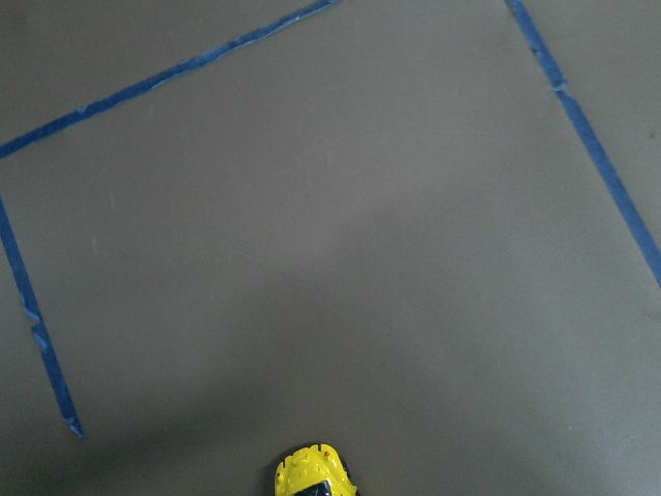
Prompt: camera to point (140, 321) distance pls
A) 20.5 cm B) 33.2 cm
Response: B

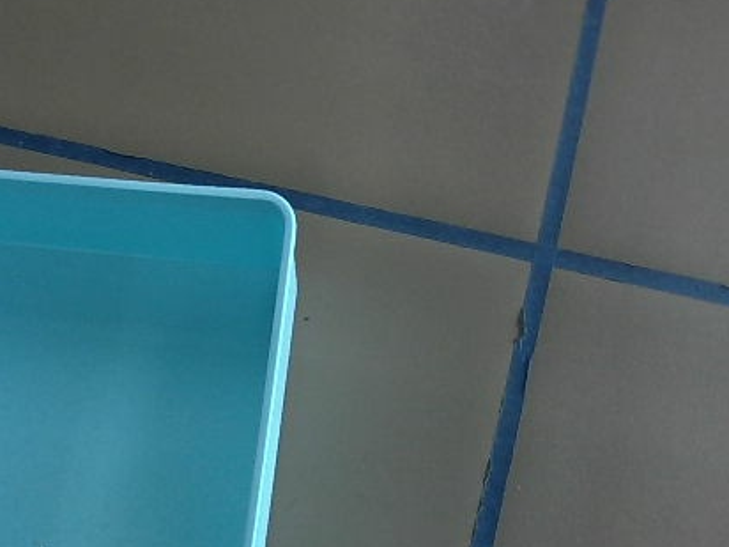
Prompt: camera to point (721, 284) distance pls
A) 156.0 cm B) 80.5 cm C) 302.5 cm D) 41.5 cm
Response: D

